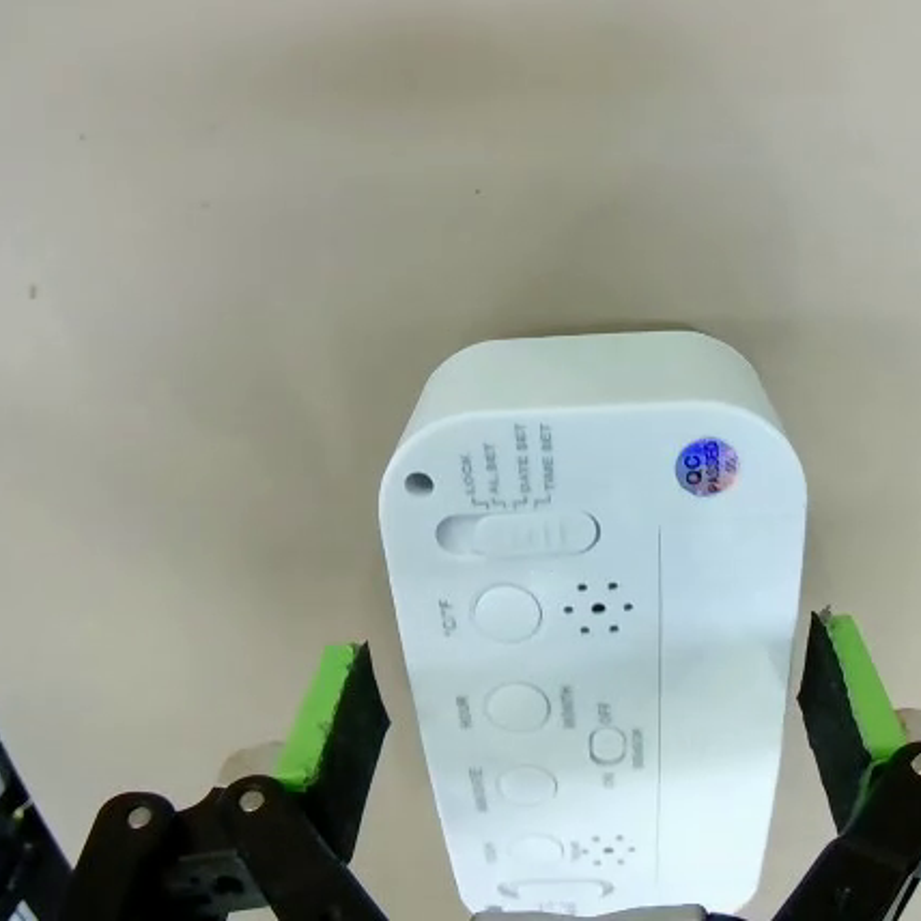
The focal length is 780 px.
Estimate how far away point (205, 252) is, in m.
0.159
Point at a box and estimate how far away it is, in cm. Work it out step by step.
Pixel: (590, 577)
Edges: (402, 630), (795, 617)
Span in pixels = √((795 - 402)² + (630 - 617)²) = 393 px
Real span ≈ 6.9 cm
Depth = focal length · real span / span in pixels = 780 · 6.9 / 393 = 13.7 cm
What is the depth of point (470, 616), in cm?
13.0
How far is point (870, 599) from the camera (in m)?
0.176
